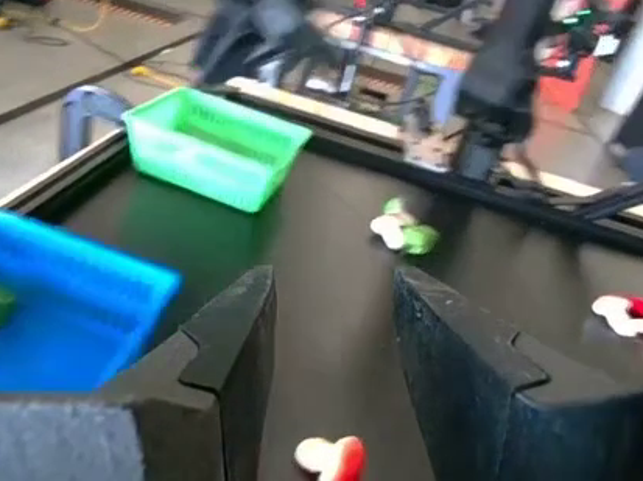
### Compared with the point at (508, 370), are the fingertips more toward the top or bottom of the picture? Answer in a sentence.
The fingertips are closer to the top edge than the point at (508, 370).

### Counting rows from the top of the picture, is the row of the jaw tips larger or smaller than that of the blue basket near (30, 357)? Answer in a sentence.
The row number is smaller for the jaw tips.

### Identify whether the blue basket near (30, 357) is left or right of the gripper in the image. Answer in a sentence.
With respect to the fingers, the blue basket is located on the left.

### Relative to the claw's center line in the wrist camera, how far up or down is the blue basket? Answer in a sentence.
The TCP, moving up or down in the tool frame to center on the blue basket, needs to go 121 millimeters down.

